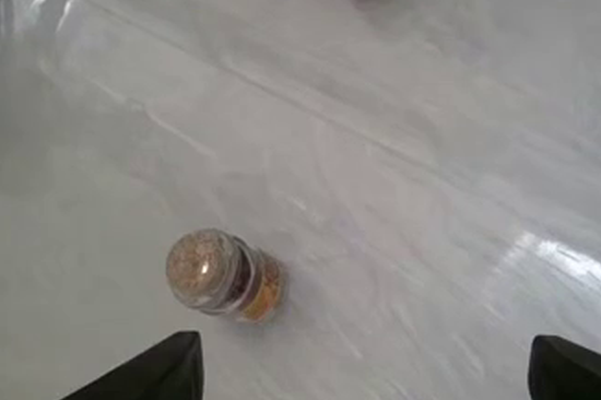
Q: How far does the camera sit from the small grey-topped jar?
A: 0.271 m.
Q: how far is the small grey-topped jar off the gripper centerline, left or right?
A: Left: 0.054 m.
